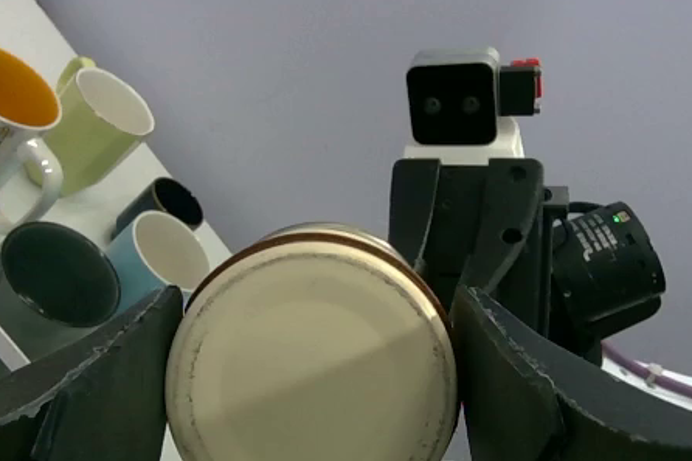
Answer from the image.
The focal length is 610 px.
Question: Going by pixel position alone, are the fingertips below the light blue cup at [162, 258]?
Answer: Yes.

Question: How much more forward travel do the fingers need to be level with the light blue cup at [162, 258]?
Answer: About 25.1cm.

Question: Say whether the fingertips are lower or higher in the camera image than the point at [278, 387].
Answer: In the camera image, the fingertips appear higher than the point at [278, 387].

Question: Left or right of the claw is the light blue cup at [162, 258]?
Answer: I'd say left.

